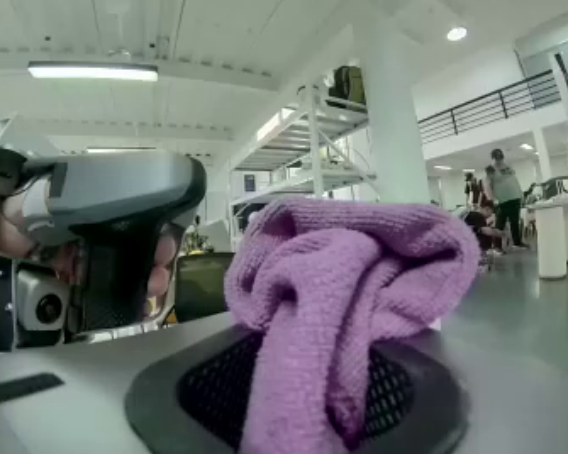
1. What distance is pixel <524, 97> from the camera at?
approximately 3.89 m
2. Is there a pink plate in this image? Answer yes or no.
no
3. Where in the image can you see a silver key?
silver key not visible
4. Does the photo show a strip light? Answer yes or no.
yes
